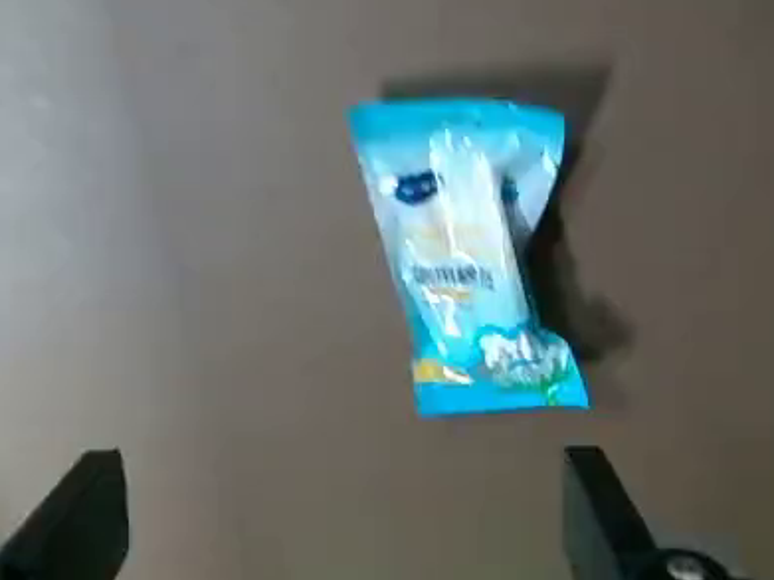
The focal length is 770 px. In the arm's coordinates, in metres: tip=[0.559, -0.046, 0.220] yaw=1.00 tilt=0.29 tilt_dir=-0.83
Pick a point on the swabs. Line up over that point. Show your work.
Swabs: at (464, 258)
Where the gripper would land: (408, 133)
Offset right in the picture ≈ 0.026 m
Offset up in the picture ≈ -0.058 m
Picture right, in the arm's axes = (cos(yaw), sin(yaw)) = (cos(1.00), sin(1.00)) = (0.540, 0.841)
Picture up, in the arm's axes = (-sin(yaw), cos(yaw)) = (-0.841, 0.540)
Move = offset right × picture right + offset up × picture up = 0.026 × (0.540, 0.841) + (-0.058) × (-0.841, 0.540) = (0.063, -0.009) m
Goal = tip + move = (0.559, -0.046) + (0.063, -0.009) = (0.622, -0.055) m
Distance to move = √(0.063² + (-0.009)²) = 0.064 m
Lined up already (within 0.02 m)? 0.064 ≥ 0.02, so no
